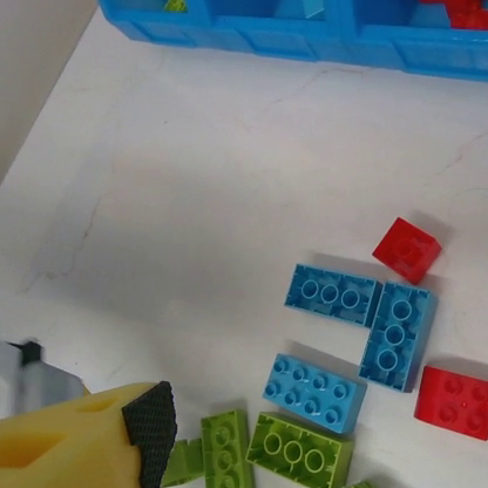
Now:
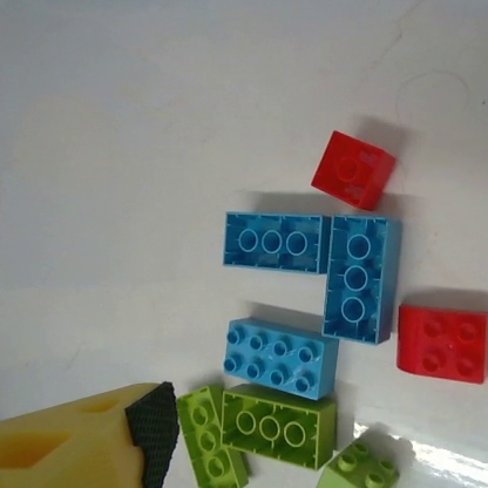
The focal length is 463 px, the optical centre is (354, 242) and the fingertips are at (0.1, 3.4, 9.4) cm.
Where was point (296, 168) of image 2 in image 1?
[358, 240]
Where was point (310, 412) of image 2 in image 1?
[333, 442]
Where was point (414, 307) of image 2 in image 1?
[437, 369]
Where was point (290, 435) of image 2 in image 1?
[310, 461]
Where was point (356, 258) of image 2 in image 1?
[397, 319]
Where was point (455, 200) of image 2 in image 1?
[484, 289]
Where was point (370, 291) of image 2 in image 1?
[402, 350]
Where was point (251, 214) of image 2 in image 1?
[317, 268]
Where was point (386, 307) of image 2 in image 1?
[415, 364]
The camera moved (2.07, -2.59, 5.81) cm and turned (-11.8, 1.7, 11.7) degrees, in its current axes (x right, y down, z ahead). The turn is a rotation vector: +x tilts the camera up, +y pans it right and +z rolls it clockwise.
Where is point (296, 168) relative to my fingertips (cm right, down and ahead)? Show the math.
Match in image 1: (358, 240)
Lens distortion: small
Without the rotation = (358, 240) rotated by (11.8, -1.7, -11.7) degrees = (334, 144)
Shift in x = 334 − 296 = 38 px
Pixels from centre = 334 − 354 = -20 px
Depth = (focal length × move right − pixels from centre × move ahead) ÷ shift = (463 × 2.07 − (-20) × 5.81) ÷ 38 = (958.41 − (-116.2)) ÷ 38 = 1074.61 ÷ 38 = 28.3 cm
Right of the camera = (x − centre x) × depth ÷ focal length = (296 − 354) × 28.3 ÷ 463 = -3.5 cm
Down from the camera = (y − centre y) × depth ÷ focal length = (168 − 242) × 28.3 ÷ 463 = -4.5 cm
From the fingertips = (right, down, depth) − fingertips = (-3.5, -4.5, 28.3) − (0.1, 3.4, 9.4) = (-3.6, -7.9, 18.9) cm
Between the fingers? no
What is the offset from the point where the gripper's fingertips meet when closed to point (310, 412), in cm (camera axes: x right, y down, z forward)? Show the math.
Match in image 1: (333, 442)
Lens distortion: small
Without the rotation = (333, 442) rotated by (11.8, -1.7, -11.7) degrees = (350, 339)
Shift in y = 339 − 412 = -73 px
Pixels from centre = 339 − 242 = 97 px
Depth = (focal length × move down − pixels from centre × move ahead) ÷ shift = (463 × (-2.59) − 97 × 5.81) ÷ (-73) = (-1199.17 − 563.57) ÷ (-73) = -1762.74 ÷ (-73) = 24.1 cm
Right of the camera = (x − centre x) × depth ÷ focal length = (310 − 354) × 24.1 ÷ 463 = -2.3 cm
Down from the camera = (y − centre y) × depth ÷ focal length = (412 − 242) × 24.1 ÷ 463 = 8.8 cm
From the fingertips = (right, down, depth) − fingertips = (-2.3, 8.8, 24.1) − (0.1, 3.4, 9.4) = (-2.4, 5.4, 14.7) cm
Between the fingers? no
